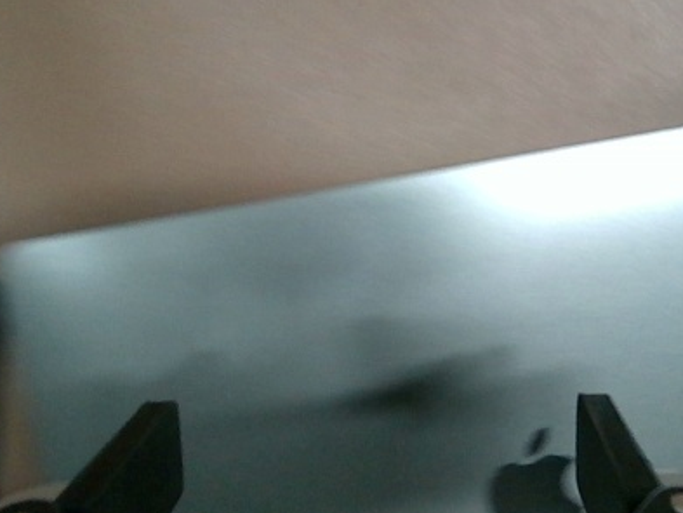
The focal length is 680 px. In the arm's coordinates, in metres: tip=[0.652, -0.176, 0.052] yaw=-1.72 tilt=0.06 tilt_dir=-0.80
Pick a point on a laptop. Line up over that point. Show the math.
Laptop: pixel (374, 350)
Spot straight below the gripper: (386, 343)
Error right in the image ~ -0.004 m
Error up in the image ~ -0.002 m
Image right, in the arm's axes = (cos(yaw), sin(yaw)) = (cos(-1.72), sin(-1.72)) = (-0.149, -0.989)
Image up, in the arm's axes = (-sin(yaw), cos(yaw)) = (0.989, -0.149)
Move = error right * image right + error up * image up = -0.004 * (-0.149, -0.989) + (-0.002) * (0.989, -0.149) = (-0.001, 0.004) m
Target = tip + move = (0.652, -0.176) + (-0.001, 0.004) = (0.651, -0.172) m
Distance to move = sqrt((-0.001)**2 + 0.004**2) = 0.004 m
Lined up to begin with (within 0.02 m)? 0.004 < 0.02, so yes
